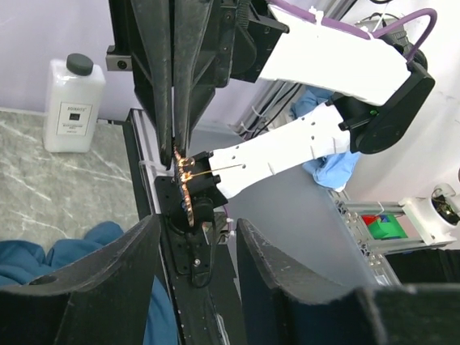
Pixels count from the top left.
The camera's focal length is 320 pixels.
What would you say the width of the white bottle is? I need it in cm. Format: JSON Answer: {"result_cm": 7.5}
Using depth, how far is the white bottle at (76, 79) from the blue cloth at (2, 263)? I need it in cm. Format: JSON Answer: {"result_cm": 26.6}
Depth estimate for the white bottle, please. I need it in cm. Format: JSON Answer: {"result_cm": 45.1}
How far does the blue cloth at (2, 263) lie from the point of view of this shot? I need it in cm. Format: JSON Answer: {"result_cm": 39.6}
